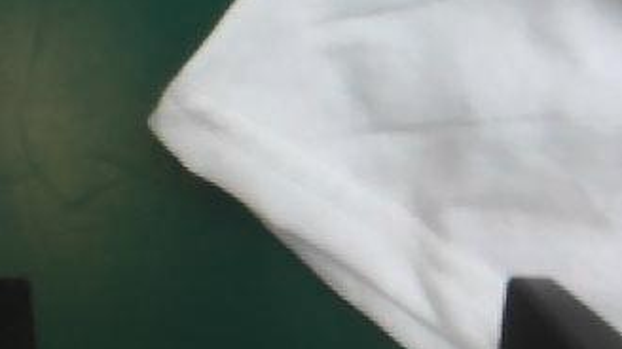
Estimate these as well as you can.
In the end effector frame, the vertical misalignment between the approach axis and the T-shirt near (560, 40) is 0.013 m up.
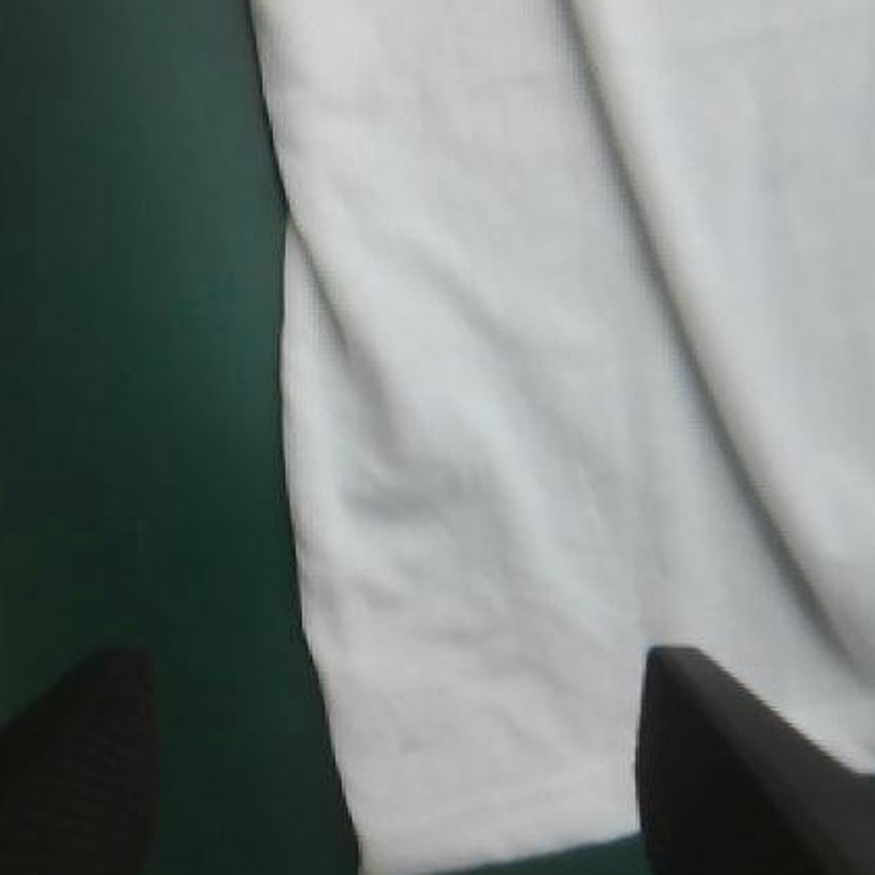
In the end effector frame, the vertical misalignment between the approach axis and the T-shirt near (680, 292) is 0.016 m up.
